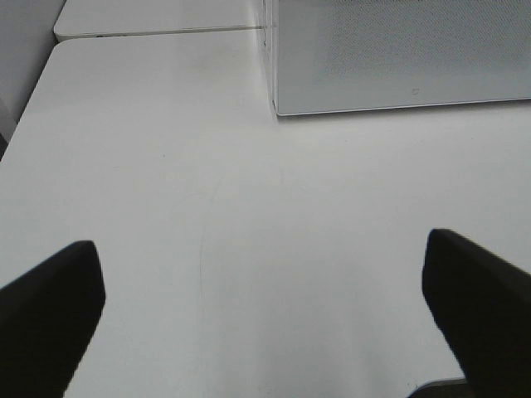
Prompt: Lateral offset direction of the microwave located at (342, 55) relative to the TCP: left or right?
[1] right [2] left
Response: [1]

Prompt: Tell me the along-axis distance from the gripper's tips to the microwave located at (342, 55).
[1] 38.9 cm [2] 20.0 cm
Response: [1]

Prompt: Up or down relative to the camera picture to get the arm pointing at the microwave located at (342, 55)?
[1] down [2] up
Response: [2]

